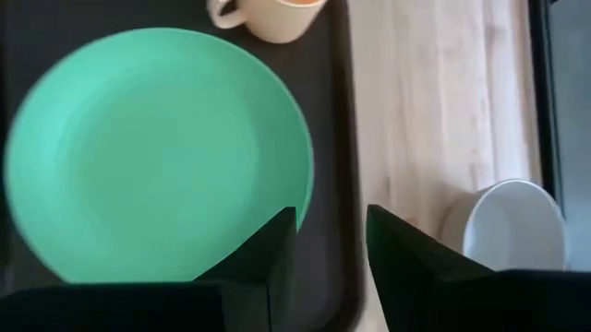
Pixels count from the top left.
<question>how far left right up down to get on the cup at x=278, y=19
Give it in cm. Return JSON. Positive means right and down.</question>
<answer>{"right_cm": -3.2, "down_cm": -8.5}</answer>
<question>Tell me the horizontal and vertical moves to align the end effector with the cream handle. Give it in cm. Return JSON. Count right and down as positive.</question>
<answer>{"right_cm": -8.1, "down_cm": -8.5}</answer>
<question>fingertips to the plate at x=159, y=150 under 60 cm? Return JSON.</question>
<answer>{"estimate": true}</answer>
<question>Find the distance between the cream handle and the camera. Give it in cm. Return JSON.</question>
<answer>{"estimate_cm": 28.4}</answer>
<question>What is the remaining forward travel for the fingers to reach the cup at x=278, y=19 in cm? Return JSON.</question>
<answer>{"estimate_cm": 20.8}</answer>
